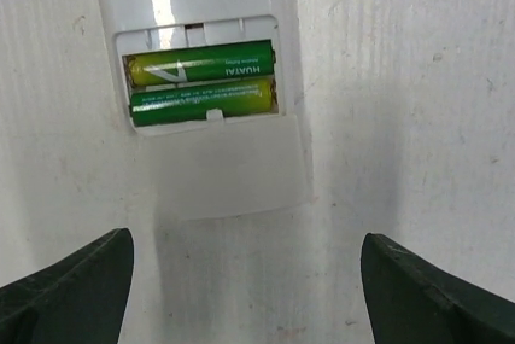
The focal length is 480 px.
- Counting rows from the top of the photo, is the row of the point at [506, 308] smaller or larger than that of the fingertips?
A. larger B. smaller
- A
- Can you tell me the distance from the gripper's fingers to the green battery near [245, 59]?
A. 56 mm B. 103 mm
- A
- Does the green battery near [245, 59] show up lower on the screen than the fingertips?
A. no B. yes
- A
